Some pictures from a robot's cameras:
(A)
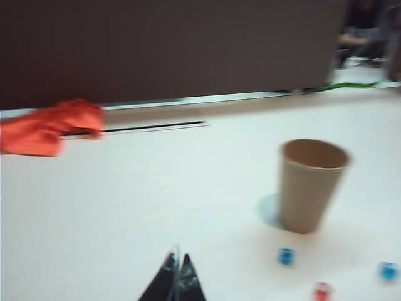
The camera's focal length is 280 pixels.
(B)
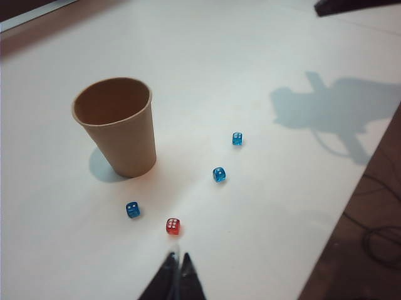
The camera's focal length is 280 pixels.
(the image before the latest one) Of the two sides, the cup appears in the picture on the right.
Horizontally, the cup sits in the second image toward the left.
